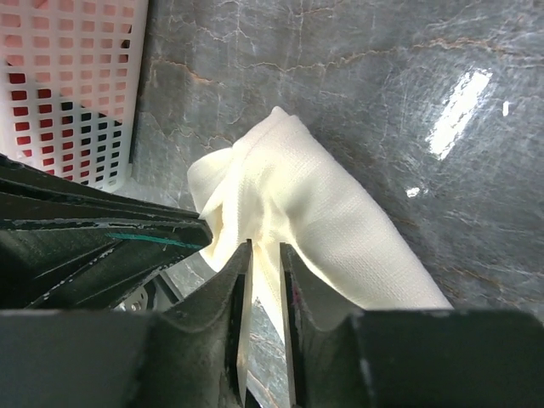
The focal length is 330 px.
Q: Question for the scene: gripper goes 3 centimeters ahead in its facing direction — is the cloth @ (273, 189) still beyond it?
A: No.
Q: Looking at the gripper, is the basket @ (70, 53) off to its left or its right?
A: Left.
Q: If I wanted my jaws lined up with the cloth, how far would I slide sideways?
A: 0.3 centimeters right.
Q: Distance of the basket from the lens?
A: 20.5 centimeters.
